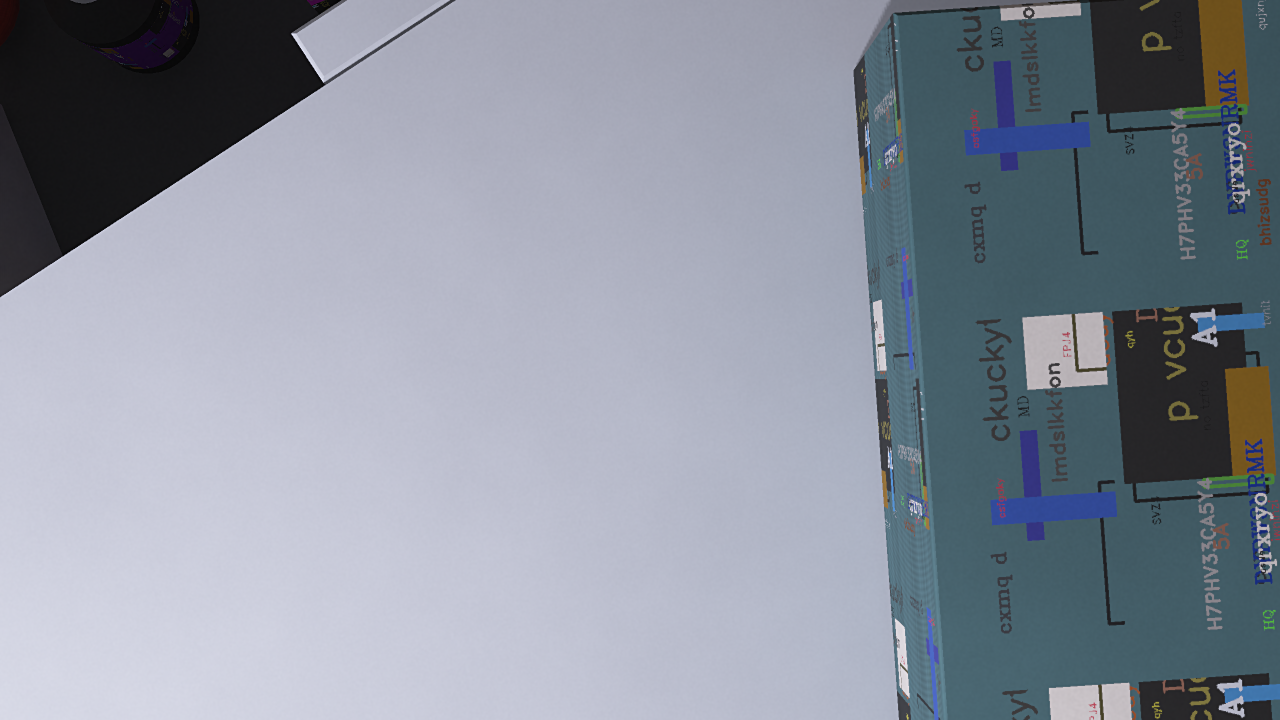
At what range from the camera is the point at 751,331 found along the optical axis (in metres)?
0.399

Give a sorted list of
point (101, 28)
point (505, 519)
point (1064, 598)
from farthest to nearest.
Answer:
point (101, 28) > point (505, 519) > point (1064, 598)

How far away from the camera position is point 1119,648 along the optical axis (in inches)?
13.15

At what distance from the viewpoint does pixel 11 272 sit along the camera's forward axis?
35.56 inches

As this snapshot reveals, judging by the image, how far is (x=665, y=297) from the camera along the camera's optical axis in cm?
39.9

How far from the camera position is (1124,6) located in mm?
336

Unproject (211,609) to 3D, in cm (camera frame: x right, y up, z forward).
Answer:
(-10.0, -5.8, 39.8)

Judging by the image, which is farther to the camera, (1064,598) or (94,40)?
(94,40)

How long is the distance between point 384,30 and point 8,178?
0.636m

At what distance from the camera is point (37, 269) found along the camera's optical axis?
3.108 feet

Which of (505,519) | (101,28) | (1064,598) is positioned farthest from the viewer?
(101,28)

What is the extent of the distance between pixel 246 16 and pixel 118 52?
92 millimetres

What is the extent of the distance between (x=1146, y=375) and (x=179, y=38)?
764 millimetres

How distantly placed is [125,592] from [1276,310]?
26.2cm

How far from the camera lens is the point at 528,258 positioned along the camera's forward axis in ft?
1.310

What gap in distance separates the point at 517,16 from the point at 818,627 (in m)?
0.160

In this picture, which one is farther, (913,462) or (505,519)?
(505,519)

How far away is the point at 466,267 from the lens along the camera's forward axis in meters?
0.399

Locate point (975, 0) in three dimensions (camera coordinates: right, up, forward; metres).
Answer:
(0.079, 0.085, 0.400)

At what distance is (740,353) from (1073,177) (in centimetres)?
9.5

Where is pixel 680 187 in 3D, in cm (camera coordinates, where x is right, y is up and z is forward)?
(1.0, 4.1, 40.0)

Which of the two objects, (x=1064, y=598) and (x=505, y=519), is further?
(x=505, y=519)

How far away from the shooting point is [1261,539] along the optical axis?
1.097 feet
